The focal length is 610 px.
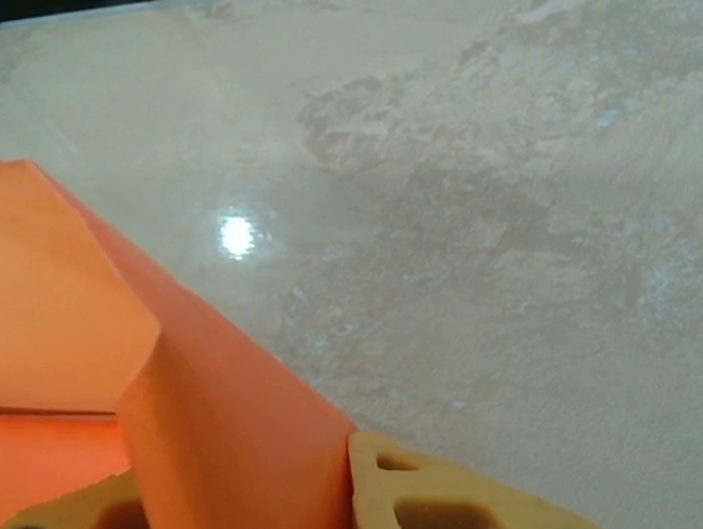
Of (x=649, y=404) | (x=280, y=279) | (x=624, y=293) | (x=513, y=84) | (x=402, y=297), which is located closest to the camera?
(x=649, y=404)

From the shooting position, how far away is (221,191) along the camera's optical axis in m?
0.365

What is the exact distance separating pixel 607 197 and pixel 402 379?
12.9 centimetres

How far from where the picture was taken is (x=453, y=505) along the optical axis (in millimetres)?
74

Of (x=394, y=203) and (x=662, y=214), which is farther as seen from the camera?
(x=394, y=203)

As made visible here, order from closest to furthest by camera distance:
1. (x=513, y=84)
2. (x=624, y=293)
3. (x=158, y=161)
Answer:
1. (x=624, y=293)
2. (x=513, y=84)
3. (x=158, y=161)

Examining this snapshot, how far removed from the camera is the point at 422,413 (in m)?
0.255

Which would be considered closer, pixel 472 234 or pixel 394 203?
pixel 472 234

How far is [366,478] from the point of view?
0.252 feet

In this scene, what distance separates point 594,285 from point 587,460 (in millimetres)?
75

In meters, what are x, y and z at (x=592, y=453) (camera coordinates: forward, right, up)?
(0.231, 0.087, -0.068)

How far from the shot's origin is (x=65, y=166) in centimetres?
42.7

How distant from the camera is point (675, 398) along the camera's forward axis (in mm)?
235

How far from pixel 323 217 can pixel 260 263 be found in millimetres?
43

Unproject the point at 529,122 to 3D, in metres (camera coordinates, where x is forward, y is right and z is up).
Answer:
(0.331, 0.094, 0.076)

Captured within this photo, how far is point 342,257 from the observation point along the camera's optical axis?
312 millimetres

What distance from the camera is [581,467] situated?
229 millimetres

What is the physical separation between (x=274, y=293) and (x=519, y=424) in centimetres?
13.2

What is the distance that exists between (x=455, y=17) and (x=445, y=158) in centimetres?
12.7

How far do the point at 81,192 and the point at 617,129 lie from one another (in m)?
0.332

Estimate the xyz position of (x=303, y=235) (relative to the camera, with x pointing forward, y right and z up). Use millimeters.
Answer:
(327, -26, 16)

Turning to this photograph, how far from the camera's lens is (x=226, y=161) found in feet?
1.245

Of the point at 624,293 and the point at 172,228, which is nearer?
the point at 624,293
